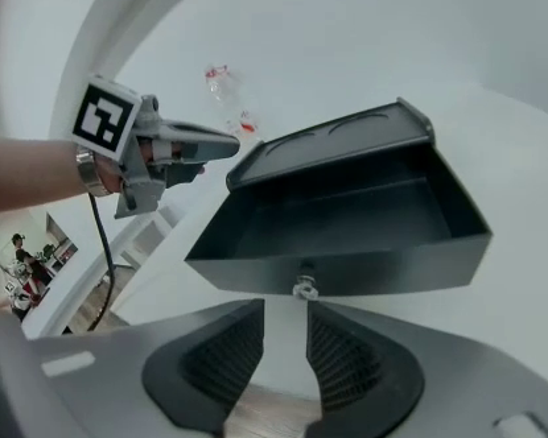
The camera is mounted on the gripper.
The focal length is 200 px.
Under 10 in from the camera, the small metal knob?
Yes

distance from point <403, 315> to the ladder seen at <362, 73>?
There isn't a ladder in this view.

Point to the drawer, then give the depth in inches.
<341, 228>, 7.9 in

